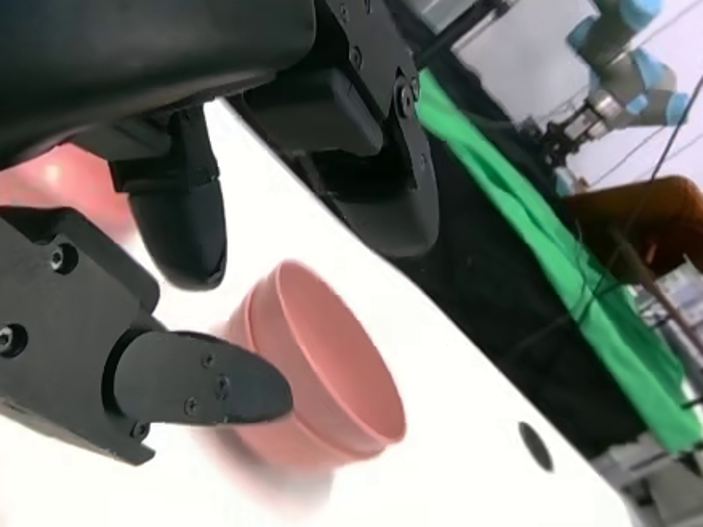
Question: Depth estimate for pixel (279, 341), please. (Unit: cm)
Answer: I'd estimate 31.9 cm.

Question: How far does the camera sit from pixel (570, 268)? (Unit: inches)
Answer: Roughly 38.6 in from the viewpoint.

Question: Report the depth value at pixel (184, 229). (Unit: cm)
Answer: The camera is 14.9 cm from pixel (184, 229).

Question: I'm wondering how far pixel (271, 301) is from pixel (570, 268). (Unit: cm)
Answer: roughly 75.0 cm

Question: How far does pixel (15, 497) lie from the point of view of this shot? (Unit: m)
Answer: Around 0.238 m.

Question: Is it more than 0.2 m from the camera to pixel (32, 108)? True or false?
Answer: false

